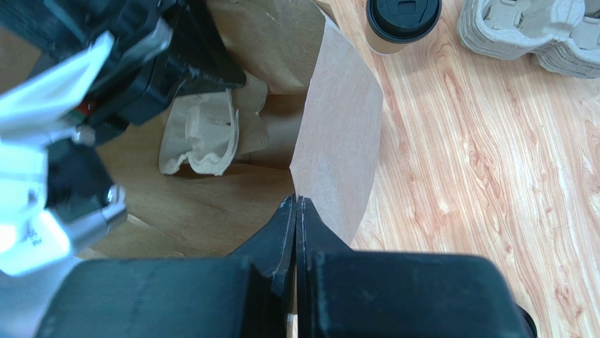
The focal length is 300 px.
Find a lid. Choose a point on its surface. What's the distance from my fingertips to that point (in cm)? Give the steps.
Where the fingertips would meet: at (294, 202), depth ~ 14.9 cm
Lid: at (403, 19), depth ~ 35.9 cm
Ahead = object depth - fingertip depth = 35.9 - 14.9 = 21.0 cm
Right of the fingertips ~ 12.9 cm
Down from the fingertips ~ -19.4 cm
Total distance = sqrt(ahead**2 + right**2 + down**2) = sqrt(21.0**2 + 12.9**2 + (-19.4)**2) = 31.4 cm
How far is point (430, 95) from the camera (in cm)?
46.2
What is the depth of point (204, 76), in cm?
17.1
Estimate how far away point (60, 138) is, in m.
0.103
